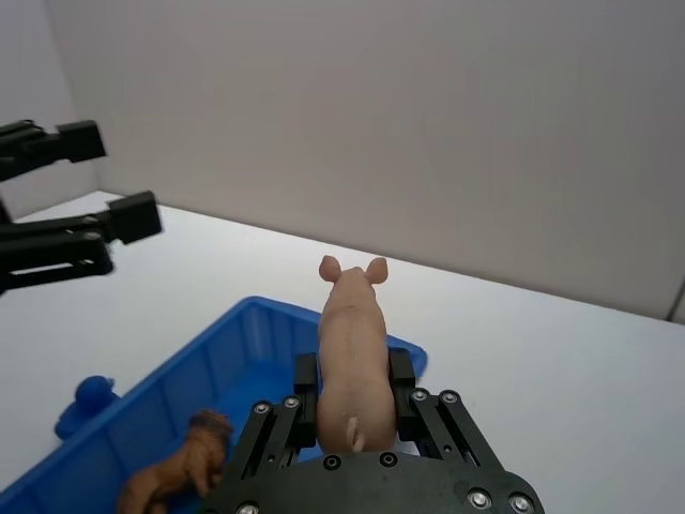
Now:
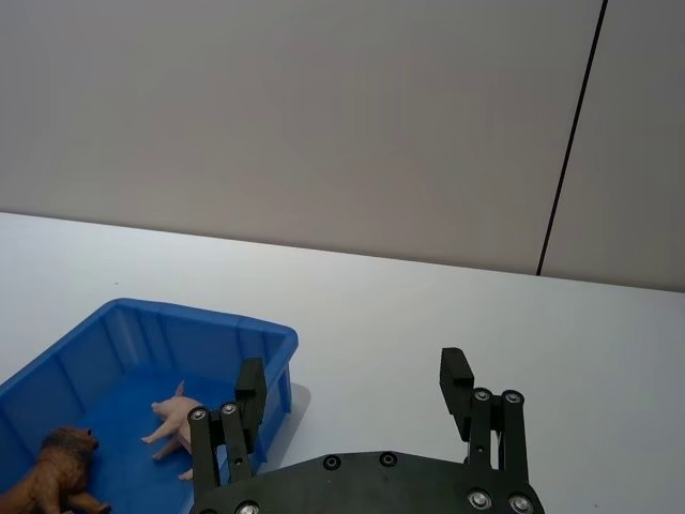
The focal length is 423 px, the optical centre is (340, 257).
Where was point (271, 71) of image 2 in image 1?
[405, 88]
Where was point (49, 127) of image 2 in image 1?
[188, 128]
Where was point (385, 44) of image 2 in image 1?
[530, 68]
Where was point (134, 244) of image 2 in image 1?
[250, 241]
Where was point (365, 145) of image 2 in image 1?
[491, 167]
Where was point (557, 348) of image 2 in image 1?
out of view
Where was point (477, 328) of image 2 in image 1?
[600, 370]
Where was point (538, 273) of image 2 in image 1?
[669, 319]
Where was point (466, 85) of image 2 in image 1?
[614, 114]
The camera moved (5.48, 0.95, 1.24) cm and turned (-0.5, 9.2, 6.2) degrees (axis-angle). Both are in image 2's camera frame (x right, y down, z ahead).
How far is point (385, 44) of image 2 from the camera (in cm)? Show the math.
Same point in image 1: (530, 68)
Lens distortion: small
Without the rotation = (530, 68) rotated by (0.5, -9.2, -6.2) degrees = (434, 59)
Disparity in x = 434 - 385 = 49 px
Pixels from centre = 434 - 340 = 94 px
Depth = (focal length * move right - pixels from centre * move ahead) / disparity = (423 * 5.48 - 94 * 1.24) / 49 = (2318.04 - 116.56) / 49 = 2201.48 / 49 = 44.9 cm
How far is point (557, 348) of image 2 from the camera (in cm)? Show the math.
Same point in image 1: out of view, so can't triangulate
Depth by eye ~ 41.0 cm
